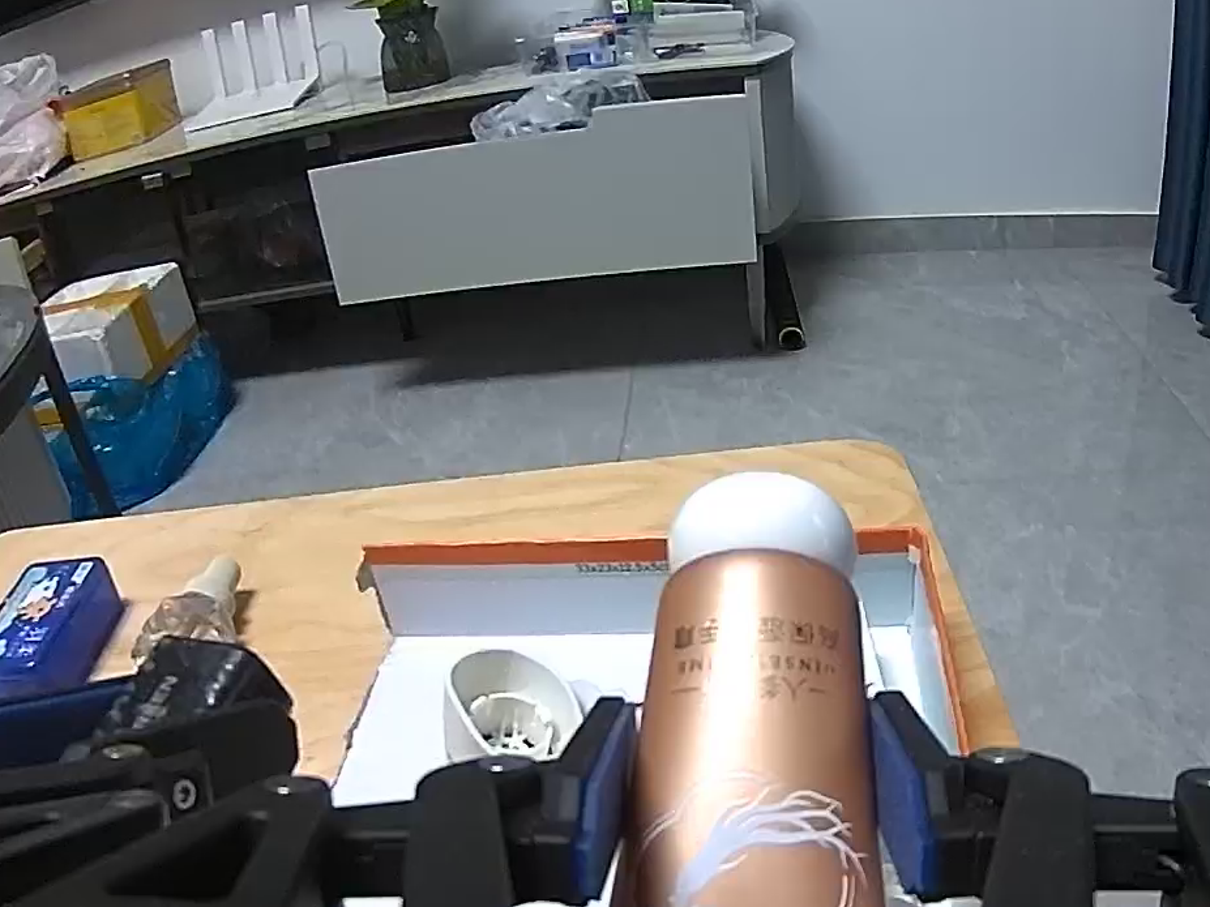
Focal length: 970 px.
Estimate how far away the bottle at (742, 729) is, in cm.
12.6
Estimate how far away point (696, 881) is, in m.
0.104
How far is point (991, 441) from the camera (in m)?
1.186
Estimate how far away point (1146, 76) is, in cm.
149.3
